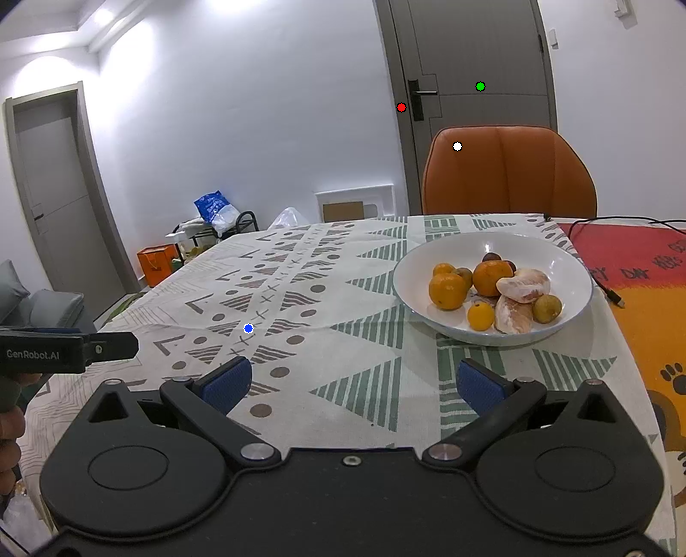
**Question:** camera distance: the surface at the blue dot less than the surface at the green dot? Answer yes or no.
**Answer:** yes

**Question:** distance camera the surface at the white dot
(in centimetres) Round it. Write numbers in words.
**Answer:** seventy centimetres

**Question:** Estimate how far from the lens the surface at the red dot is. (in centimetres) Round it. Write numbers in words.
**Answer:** one hundred forty-six centimetres

